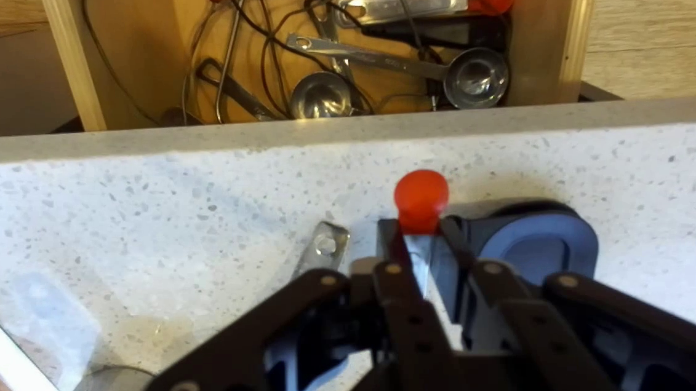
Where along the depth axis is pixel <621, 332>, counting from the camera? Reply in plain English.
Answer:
The z-distance from the camera to pixel <621, 332> is 11 cm.
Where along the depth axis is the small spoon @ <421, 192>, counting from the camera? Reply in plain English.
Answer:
The z-distance from the camera to the small spoon @ <421, 192> is 15 cm.
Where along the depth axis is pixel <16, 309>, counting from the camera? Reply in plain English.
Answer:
The z-distance from the camera to pixel <16, 309> is 21 cm.
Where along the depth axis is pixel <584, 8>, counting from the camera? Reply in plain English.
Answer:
The z-distance from the camera to pixel <584, 8> is 23 cm.
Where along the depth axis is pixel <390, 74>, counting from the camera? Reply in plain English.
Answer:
The z-distance from the camera to pixel <390, 74> is 31 cm.
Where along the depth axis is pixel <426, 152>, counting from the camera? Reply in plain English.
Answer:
The z-distance from the camera to pixel <426, 152> is 18 cm.
